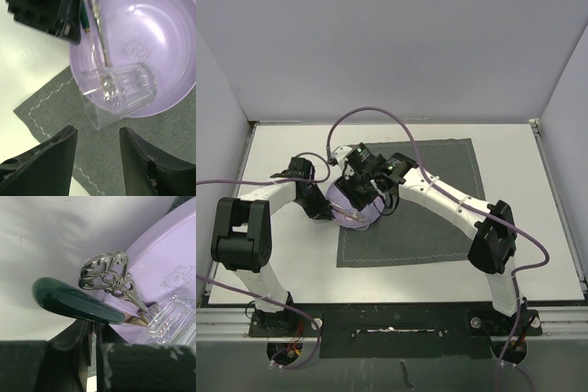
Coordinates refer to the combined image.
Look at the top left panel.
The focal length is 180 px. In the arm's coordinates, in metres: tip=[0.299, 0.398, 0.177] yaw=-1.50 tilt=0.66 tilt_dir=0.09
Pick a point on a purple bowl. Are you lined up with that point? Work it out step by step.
Purple bowl: pixel (160, 49)
Spot straight below the gripper: (100, 101)
Offset right in the picture ≈ 0.092 m
Offset up in the picture ≈ 0.085 m
Picture right, in the arm's axes = (cos(yaw), sin(yaw)) = (cos(-1.50), sin(-1.50)) = (0.071, -0.997)
Picture up, in the arm's axes = (-sin(yaw), cos(yaw)) = (0.997, 0.071)
Move = offset right * picture right + offset up * picture up = 0.092 * (0.071, -0.997) + 0.085 * (0.997, 0.071) = (0.091, -0.086) m
Target = tip + move = (0.299, 0.398) + (0.091, -0.086) = (0.390, 0.312) m
Distance to move = sqrt(0.091^2 + (-0.086)^2) = 0.125 m
Lined up (within 0.02 m)? 0.125 >= 0.02, so no
